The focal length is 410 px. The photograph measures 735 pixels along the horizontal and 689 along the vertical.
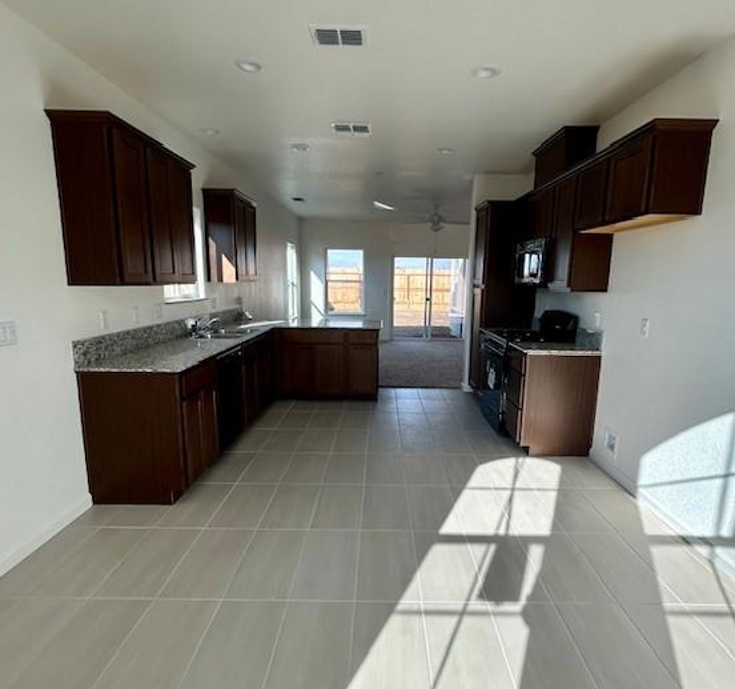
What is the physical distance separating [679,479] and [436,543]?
150cm

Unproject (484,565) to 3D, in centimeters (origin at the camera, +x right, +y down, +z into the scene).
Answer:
(61, 115, 213)

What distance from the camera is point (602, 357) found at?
323cm

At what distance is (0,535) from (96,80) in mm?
2696

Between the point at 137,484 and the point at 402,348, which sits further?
the point at 402,348

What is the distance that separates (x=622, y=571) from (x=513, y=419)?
1.56 meters

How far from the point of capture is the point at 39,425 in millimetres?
2303

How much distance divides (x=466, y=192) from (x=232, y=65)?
416 centimetres

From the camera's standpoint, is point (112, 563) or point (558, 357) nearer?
point (112, 563)

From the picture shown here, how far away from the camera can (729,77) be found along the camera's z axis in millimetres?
2022

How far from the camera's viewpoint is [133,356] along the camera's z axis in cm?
293

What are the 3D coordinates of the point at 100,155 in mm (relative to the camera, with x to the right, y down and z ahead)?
(-1518, -1082, 2365)

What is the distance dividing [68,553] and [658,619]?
291 cm

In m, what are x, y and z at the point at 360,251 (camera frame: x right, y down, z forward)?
(-0.15, -2.12, 9.19)

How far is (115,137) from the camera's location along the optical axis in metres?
2.39

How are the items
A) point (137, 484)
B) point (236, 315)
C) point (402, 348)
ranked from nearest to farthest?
point (137, 484) → point (236, 315) → point (402, 348)

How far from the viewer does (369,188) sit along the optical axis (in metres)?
5.89

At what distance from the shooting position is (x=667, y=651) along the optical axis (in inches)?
64.0

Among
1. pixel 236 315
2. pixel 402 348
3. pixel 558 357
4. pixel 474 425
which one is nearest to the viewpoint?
pixel 558 357

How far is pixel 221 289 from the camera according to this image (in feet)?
15.5

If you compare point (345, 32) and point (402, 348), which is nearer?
point (345, 32)

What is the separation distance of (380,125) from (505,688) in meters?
3.70

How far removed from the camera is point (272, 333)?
188 inches
